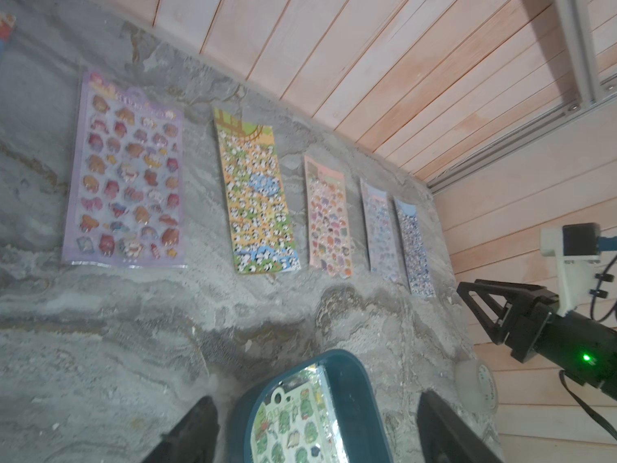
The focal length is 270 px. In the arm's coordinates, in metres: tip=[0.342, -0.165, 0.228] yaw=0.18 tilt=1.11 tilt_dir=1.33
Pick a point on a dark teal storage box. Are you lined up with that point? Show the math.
Dark teal storage box: at (362, 430)
Spot straight below the gripper: (165, 405)
Offset right in the image ≈ 0.215 m
Offset up in the image ≈ -0.026 m
Image right, in the arm's axes = (cos(yaw), sin(yaw)) = (cos(0.18), sin(0.18)) = (0.984, 0.179)
Image up, in the arm's axes = (-sin(yaw), cos(yaw)) = (-0.179, 0.984)
Move = offset right × image right + offset up × image up = 0.215 × (0.984, 0.179) + (-0.026) × (-0.179, 0.984) = (0.216, 0.013) m
New position = tip + move = (0.342, -0.165) + (0.216, 0.013) = (0.558, -0.152) m
Length of the move = √(0.216² + 0.013²) = 0.216 m
Lined up (within 0.02 m)? 0.216 ≥ 0.02, so no
